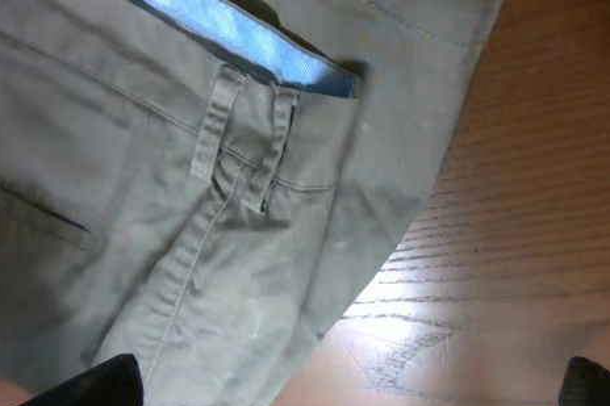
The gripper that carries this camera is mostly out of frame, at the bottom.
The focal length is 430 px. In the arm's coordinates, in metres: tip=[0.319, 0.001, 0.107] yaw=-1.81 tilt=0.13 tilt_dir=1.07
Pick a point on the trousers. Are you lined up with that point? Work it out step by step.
Trousers: pixel (186, 181)
Where the gripper would land: (383, 213)
Offset right in the picture ≈ -0.098 m
Offset up in the picture ≈ 0.012 m
Picture right, in the arm's axes = (cos(yaw), sin(yaw)) = (cos(-1.81), sin(-1.81)) = (-0.237, -0.972)
Picture up, in the arm's axes = (-sin(yaw), cos(yaw)) = (0.972, -0.237)
Move = offset right · picture right + offset up · picture up = -0.098 · (-0.237, -0.972) + 0.012 · (0.972, -0.237) = (0.035, 0.092) m
Goal = tip + move = (0.319, 0.001) + (0.035, 0.092) = (0.354, 0.093) m
Length of the move = √(0.035² + 0.092²) = 0.098 m
Lined up (within 0.02 m)? 0.098 ≥ 0.02, so no
